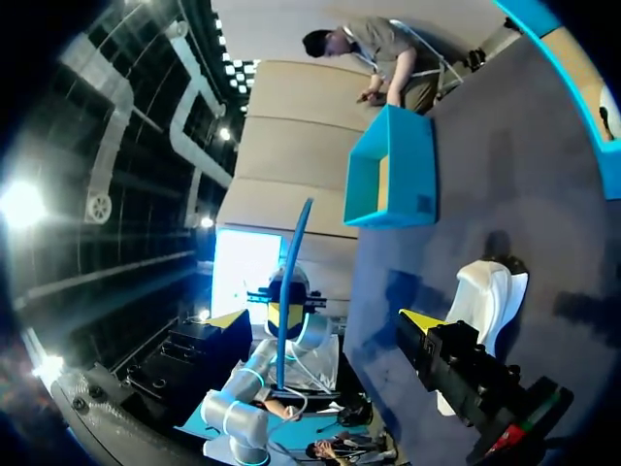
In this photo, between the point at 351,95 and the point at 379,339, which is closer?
the point at 379,339

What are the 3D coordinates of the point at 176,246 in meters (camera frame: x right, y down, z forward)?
(-4.030, 0.199, 4.500)

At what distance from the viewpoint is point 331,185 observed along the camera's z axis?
238.3cm

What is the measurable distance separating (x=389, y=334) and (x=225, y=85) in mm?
6291

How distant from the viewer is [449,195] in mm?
395

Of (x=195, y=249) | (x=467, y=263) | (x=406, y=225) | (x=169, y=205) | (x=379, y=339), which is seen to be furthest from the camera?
(x=195, y=249)

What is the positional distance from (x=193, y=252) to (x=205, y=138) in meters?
3.411

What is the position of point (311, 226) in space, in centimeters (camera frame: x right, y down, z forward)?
(-12.6, -12.3, 207.3)

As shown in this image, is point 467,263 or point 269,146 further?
point 269,146

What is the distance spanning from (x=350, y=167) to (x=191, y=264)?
6133mm

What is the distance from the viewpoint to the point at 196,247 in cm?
540.7

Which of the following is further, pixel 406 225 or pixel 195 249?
pixel 195 249

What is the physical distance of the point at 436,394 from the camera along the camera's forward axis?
303 millimetres

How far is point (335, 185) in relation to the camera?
238.8 cm

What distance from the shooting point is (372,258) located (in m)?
0.820

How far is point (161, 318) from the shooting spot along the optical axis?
12.855 ft

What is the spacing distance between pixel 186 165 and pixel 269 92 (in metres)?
3.813

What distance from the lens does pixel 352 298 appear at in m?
0.996

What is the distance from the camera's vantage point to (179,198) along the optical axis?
437.4cm

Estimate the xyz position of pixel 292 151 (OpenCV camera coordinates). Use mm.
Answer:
(-377, -1029, 2254)

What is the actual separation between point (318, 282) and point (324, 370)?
108.1 centimetres

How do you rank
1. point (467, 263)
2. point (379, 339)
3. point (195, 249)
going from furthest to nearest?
1. point (195, 249)
2. point (379, 339)
3. point (467, 263)

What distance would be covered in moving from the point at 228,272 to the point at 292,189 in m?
1.148
